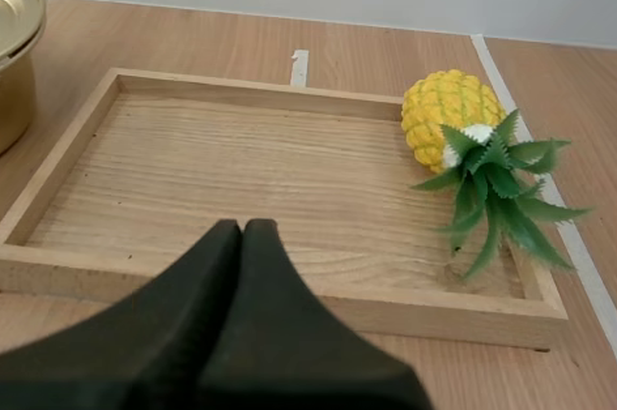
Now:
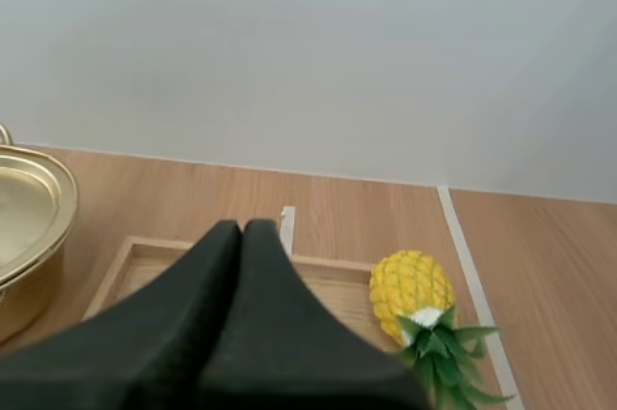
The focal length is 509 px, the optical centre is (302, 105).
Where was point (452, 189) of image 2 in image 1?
[488, 38]
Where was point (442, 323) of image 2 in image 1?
[496, 139]
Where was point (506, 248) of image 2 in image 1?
[552, 92]
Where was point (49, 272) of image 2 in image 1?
[17, 98]
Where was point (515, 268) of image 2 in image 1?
[564, 111]
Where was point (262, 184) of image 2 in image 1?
[268, 29]
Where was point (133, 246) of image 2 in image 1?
[119, 76]
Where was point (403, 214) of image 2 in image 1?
[432, 59]
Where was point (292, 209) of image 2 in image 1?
[304, 52]
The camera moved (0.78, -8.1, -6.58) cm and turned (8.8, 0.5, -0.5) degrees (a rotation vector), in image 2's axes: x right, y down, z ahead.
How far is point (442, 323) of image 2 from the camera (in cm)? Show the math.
In image 1: (496, 139)
Lens distortion: small
With the camera's turn undone = (496, 139) rotated by (-8.8, -0.5, 0.5) degrees = (495, 220)
Parallax in y = 220 − 323 = -103 px
Pixels from centre = 220 − 105 = 115 px
Depth = (focal length × move down − pixels from centre × move ahead) ÷ parallax = (509 × (-8.1) − 115 × (-6.58)) ÷ (-103) = (-4122.9 − (-756.7)) ÷ (-103) = -3366.2 ÷ (-103) = 32.7 cm
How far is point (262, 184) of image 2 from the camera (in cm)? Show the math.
In image 1: (268, 29)
Lens distortion: small
With the camera's turn undone = (268, 29) rotated by (-8.8, -0.5, 0.5) degrees = (264, 107)
Parallax in y = 107 − 184 = -77 px
Pixels from centre = 107 − 105 = 2 px
Depth = (focal length × move down − pixels from centre × move ahead) ÷ parallax = (509 × (-8.1) − 2 × (-6.58)) ÷ (-77) = (-4122.9 − (-13.16)) ÷ (-77) = -4109.74 ÷ (-77) = 53.4 cm
